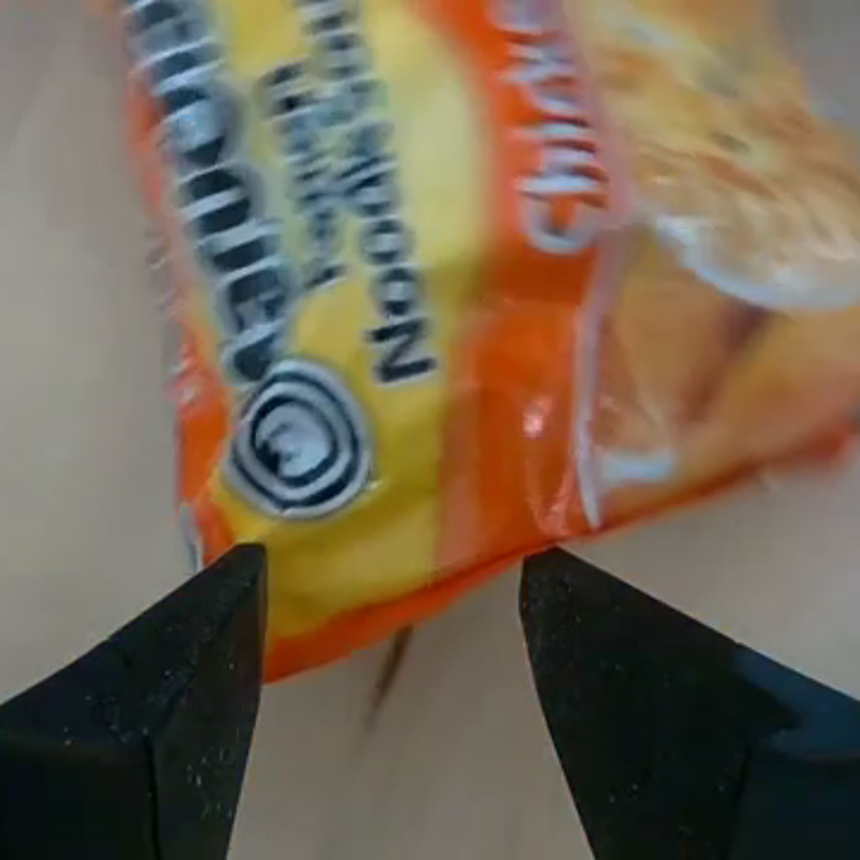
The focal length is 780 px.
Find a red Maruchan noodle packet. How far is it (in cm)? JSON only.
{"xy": [548, 302], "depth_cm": 12.1}
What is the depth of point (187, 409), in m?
0.125
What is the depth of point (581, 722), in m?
0.086
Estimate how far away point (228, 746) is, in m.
0.082
